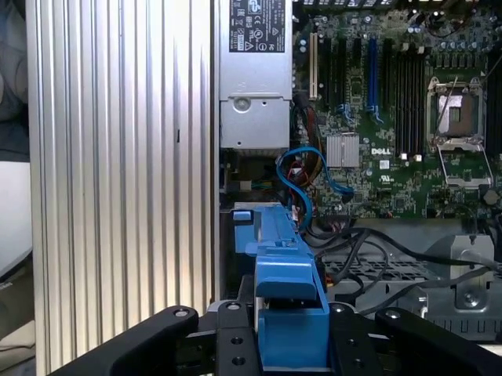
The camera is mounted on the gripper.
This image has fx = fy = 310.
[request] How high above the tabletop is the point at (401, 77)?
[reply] It's 2.0 centimeters up.
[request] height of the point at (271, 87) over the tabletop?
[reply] Its height is 16.3 centimeters.
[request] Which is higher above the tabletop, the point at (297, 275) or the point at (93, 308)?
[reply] The point at (297, 275) is higher.
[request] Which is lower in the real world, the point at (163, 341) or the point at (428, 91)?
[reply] The point at (428, 91) is lower.
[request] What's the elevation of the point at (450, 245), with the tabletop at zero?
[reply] Its height is 9.1 centimeters.
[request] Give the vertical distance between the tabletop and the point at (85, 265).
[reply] It's 0.0 centimeters up.
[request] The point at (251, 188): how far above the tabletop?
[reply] Its height is 9.6 centimeters.
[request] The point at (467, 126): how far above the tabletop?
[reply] It's 1.7 centimeters up.
